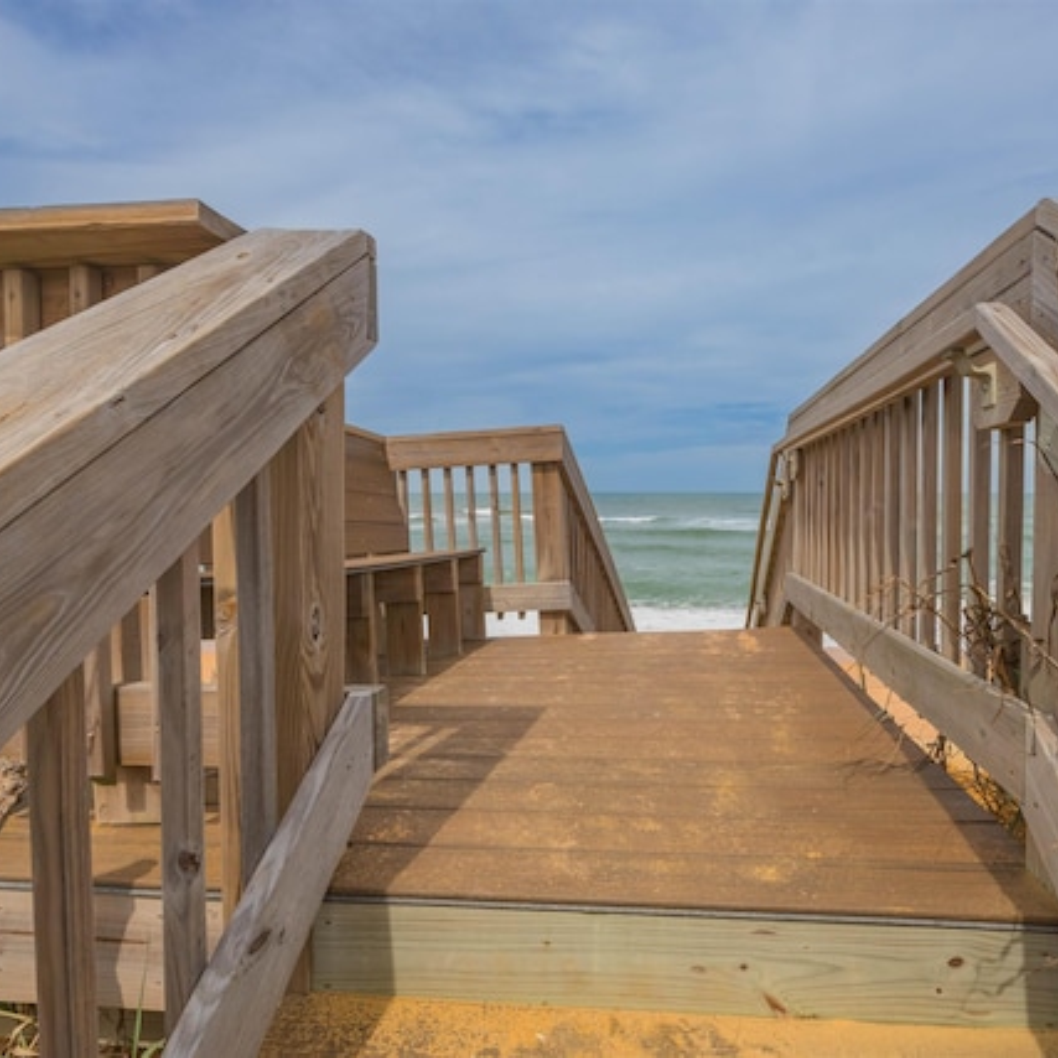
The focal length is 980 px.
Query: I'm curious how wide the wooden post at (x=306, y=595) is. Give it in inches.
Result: 4.2 in.
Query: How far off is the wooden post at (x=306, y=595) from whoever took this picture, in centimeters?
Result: 159.1 cm.
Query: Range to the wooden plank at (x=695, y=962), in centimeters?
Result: 157.1 cm.
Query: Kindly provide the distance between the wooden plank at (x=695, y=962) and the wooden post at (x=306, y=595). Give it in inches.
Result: 34.0 in.
